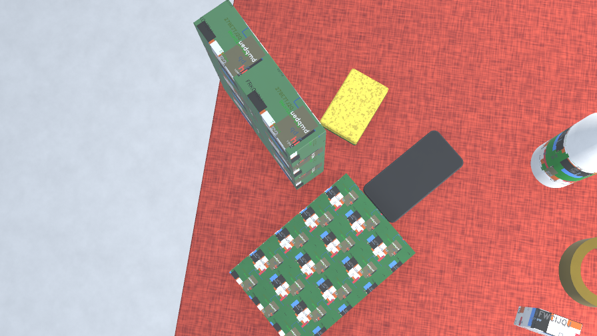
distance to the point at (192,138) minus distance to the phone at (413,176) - 97.8 cm
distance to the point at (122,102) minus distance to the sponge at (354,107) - 100.0 cm
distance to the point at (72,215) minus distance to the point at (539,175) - 96.1 cm
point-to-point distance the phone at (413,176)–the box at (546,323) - 29.3 cm
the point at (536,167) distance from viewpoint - 102.7 cm
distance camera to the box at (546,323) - 91.7 cm
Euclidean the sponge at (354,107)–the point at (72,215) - 124.7 cm
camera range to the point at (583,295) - 96.8 cm
